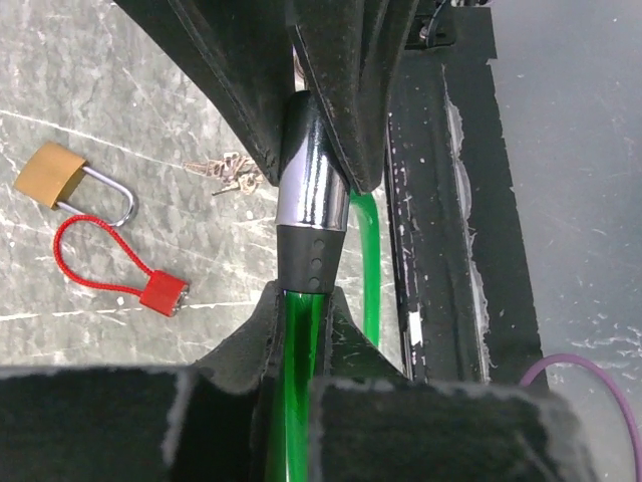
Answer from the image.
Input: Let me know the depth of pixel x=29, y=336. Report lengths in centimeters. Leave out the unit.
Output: 39.5
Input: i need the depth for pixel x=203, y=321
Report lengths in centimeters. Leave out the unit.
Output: 39.8
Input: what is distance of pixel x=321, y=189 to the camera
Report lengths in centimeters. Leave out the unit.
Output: 12.1
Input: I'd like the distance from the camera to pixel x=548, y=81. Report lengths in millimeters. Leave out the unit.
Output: 453
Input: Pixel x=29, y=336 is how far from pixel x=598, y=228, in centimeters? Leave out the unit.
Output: 54.6
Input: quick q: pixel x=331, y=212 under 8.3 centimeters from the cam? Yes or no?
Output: No.
